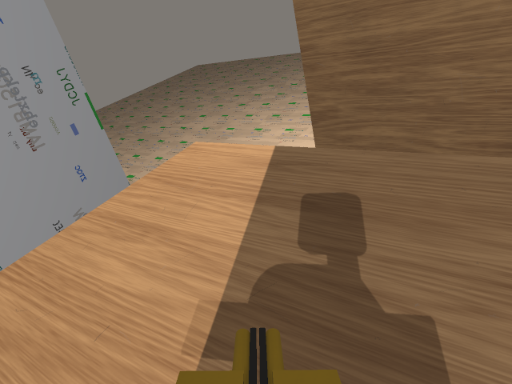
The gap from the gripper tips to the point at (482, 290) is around 4.5 inches.
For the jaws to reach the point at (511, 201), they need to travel 5.7 inches to the right, 0.8 inches up and 4.2 inches forward.
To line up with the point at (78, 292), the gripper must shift left.
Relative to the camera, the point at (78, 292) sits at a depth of 8.6 inches.
